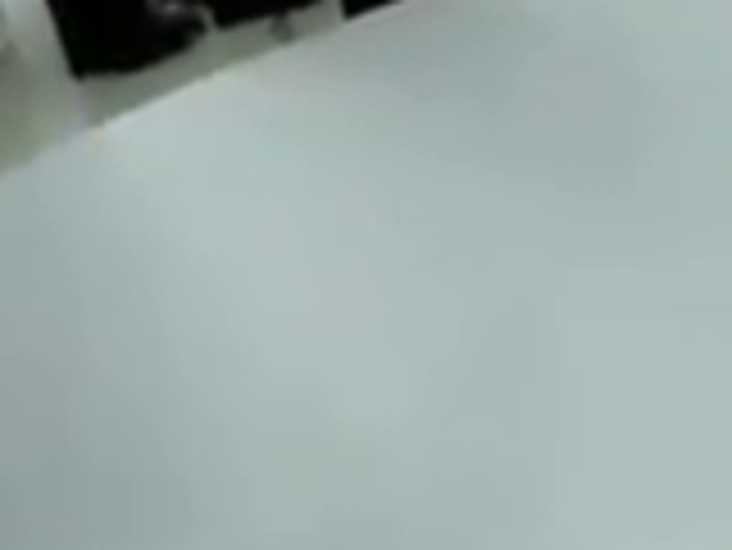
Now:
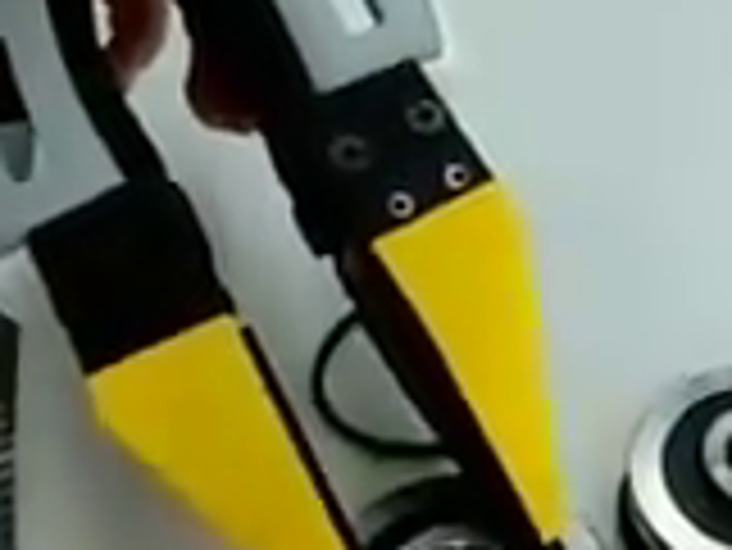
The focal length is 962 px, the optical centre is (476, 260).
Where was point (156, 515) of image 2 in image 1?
out of view
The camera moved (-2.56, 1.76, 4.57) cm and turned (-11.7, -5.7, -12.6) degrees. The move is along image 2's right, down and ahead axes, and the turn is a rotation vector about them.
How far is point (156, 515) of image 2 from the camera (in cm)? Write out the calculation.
Same point in image 1: out of view, so can't triangulate
Depth by eye ≈ 15.9 cm
